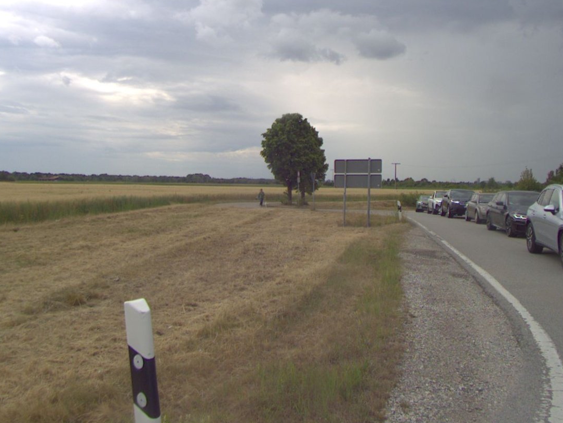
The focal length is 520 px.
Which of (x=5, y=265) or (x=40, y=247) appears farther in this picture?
(x=40, y=247)

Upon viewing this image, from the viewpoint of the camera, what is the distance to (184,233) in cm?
1748

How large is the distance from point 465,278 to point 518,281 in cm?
90

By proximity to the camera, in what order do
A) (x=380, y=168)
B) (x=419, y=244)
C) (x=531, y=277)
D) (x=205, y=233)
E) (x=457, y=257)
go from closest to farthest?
1. (x=531, y=277)
2. (x=457, y=257)
3. (x=419, y=244)
4. (x=205, y=233)
5. (x=380, y=168)

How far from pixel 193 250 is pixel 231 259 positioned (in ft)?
4.92

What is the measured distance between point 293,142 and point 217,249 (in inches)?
1337

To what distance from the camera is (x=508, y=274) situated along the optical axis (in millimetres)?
9506

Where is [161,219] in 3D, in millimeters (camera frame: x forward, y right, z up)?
(23411, -5524, -355)

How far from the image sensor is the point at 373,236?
17.1 meters

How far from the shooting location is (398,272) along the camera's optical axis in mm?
9104

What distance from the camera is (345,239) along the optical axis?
53.1 ft

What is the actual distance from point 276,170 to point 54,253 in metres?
36.7

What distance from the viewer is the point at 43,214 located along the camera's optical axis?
21777mm

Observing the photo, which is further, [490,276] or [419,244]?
[419,244]

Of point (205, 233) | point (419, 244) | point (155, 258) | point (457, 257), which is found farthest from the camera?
point (205, 233)

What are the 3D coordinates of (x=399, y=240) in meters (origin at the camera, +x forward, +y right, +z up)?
(14.68, 3.23, -0.76)

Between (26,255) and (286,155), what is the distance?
118 ft

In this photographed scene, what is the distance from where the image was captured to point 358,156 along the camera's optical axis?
23.2m

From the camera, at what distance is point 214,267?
10132 mm

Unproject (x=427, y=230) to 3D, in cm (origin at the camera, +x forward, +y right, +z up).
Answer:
(1950, 530, -63)

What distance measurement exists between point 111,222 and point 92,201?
322 inches

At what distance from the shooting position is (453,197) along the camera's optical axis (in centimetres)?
3035

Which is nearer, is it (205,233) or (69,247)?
(69,247)
